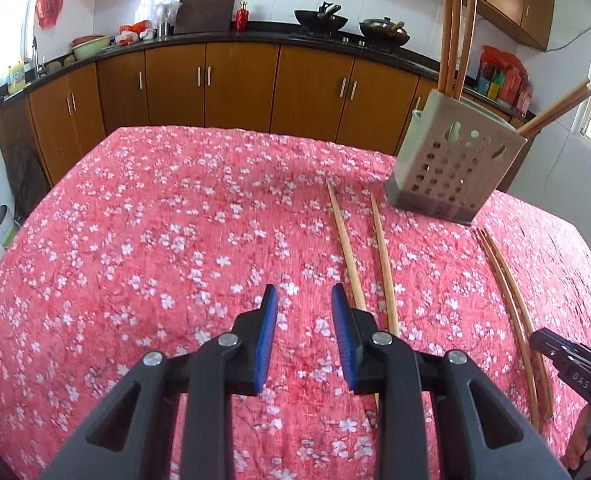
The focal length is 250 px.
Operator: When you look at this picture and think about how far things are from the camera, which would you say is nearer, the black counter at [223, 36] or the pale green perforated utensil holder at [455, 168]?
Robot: Going with the pale green perforated utensil holder.
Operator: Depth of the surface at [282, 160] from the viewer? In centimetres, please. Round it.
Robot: Estimated at 31 cm.
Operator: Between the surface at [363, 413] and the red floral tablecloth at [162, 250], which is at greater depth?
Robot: That's the red floral tablecloth at [162, 250].
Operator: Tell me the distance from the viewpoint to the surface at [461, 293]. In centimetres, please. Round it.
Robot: Around 20 cm.
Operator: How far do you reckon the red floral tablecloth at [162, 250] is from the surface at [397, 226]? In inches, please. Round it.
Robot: approx 9 in
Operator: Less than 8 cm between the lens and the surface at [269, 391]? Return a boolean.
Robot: False
